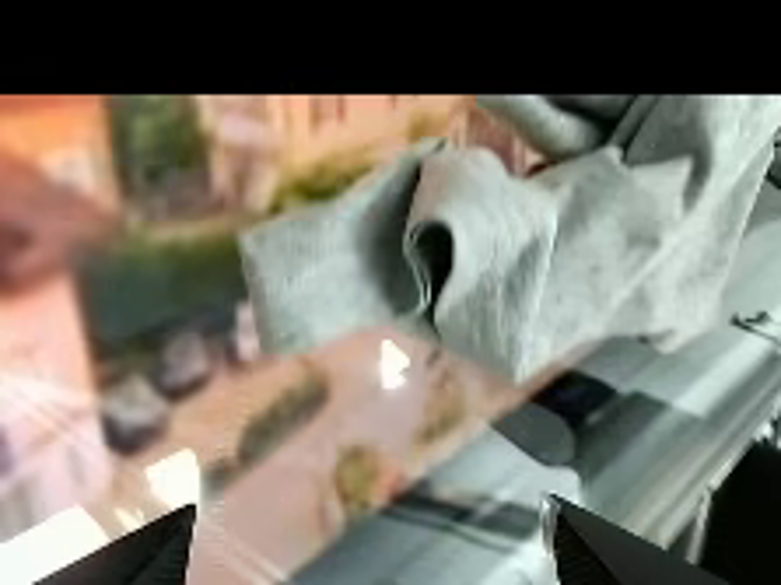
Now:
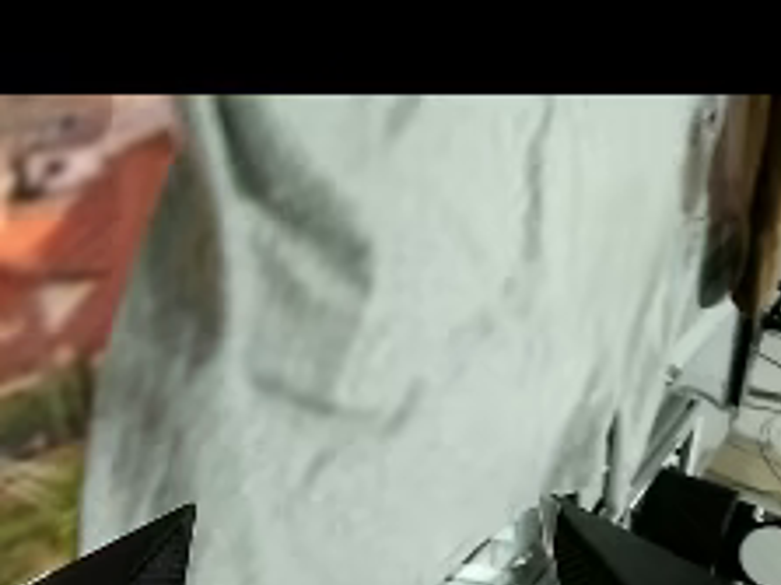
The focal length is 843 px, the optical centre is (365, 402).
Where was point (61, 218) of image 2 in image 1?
out of view
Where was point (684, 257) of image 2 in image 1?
out of view
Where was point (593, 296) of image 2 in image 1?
[696, 239]
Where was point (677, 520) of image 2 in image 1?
[767, 501]
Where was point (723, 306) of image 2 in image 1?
out of view
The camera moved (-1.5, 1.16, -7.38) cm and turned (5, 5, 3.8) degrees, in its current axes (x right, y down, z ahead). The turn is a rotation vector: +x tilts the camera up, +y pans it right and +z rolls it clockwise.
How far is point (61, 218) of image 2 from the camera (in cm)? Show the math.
Match in image 1: out of view, so can't triangulate
Estimated depth ≈ 21.3 cm
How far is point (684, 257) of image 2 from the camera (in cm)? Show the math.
Match in image 1: out of view, so can't triangulate
Estimated depth ≈ 71.5 cm
